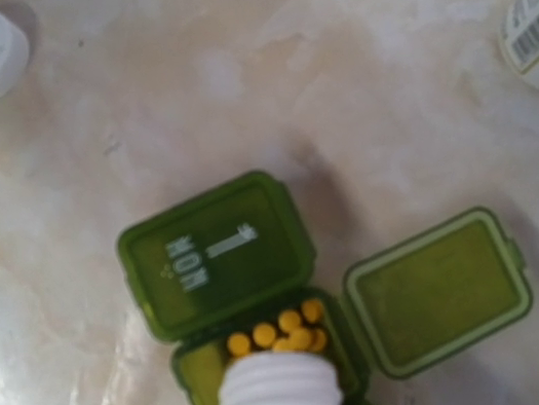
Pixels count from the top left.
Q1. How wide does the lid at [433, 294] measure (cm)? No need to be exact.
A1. 3 centimeters.

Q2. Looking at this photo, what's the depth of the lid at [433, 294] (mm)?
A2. 117 millimeters.

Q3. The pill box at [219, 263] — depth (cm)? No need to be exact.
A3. 11 centimeters.

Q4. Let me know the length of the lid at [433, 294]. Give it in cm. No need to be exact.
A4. 4 centimeters.

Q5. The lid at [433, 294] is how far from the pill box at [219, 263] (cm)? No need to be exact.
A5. 5 centimeters.

